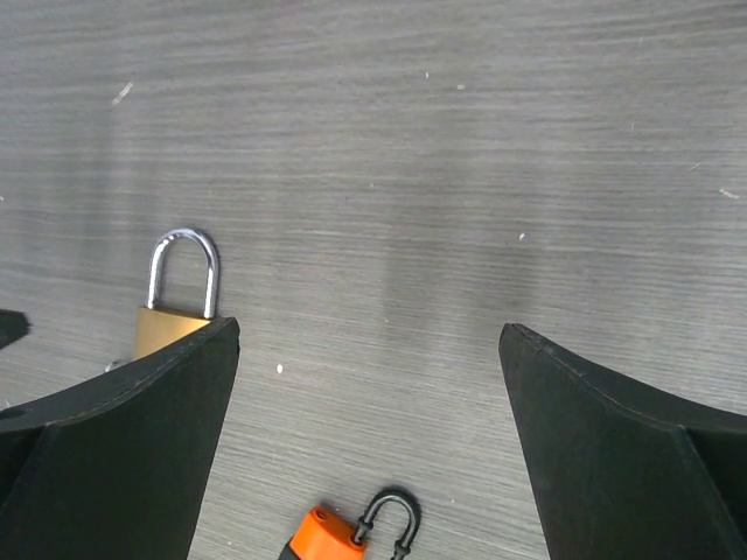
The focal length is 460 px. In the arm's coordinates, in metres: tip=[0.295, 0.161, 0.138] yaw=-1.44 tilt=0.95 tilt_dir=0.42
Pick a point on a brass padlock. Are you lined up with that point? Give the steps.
Brass padlock: at (161, 327)
Spot straight below the gripper: (447, 315)
Error right in the image: about -0.193 m
Error up in the image: about -0.012 m
Image right, in the arm's axes = (cos(yaw), sin(yaw)) = (cos(-1.44), sin(-1.44)) = (0.130, -0.991)
Image up, in the arm's axes = (-sin(yaw), cos(yaw)) = (0.991, 0.130)
Move = error right * image right + error up * image up = -0.193 * (0.130, -0.991) + (-0.012) * (0.991, 0.130) = (-0.037, 0.190) m
Target = tip + move = (0.295, 0.161) + (-0.037, 0.190) = (0.258, 0.351) m
Length of the move = sqrt((-0.037)^2 + 0.190^2) = 0.194 m
Lined up (within 0.02 m)? 0.194 >= 0.02, so no
